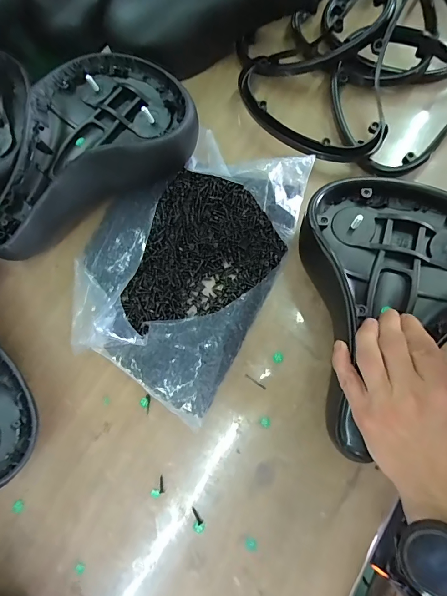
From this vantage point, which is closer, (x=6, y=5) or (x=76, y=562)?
(x=76, y=562)

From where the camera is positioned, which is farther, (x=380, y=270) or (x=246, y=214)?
(x=246, y=214)

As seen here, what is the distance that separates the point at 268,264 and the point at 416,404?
0.613 feet

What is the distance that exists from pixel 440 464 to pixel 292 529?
145 mm

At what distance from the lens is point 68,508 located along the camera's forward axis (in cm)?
33.2

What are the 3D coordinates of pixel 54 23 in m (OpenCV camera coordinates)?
(-0.212, -0.345, 0.454)

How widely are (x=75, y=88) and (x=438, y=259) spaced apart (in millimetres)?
419

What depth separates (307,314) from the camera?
0.370m

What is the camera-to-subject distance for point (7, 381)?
30.8 cm

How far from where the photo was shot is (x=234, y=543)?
0.317 metres

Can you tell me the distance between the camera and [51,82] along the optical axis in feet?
1.261

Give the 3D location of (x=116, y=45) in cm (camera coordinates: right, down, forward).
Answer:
(-12.7, -29.9, 42.8)

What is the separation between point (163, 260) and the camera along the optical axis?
0.377 metres

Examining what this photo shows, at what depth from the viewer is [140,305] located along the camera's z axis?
0.369 m

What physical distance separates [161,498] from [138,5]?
52.3 centimetres

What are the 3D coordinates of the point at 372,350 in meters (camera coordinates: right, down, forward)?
(0.111, 0.039, 0.269)

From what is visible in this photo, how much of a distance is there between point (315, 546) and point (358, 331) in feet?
0.644

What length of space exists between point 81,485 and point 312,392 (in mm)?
233

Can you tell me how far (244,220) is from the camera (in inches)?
14.98

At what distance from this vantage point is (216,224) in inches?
14.96

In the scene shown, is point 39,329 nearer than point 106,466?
No
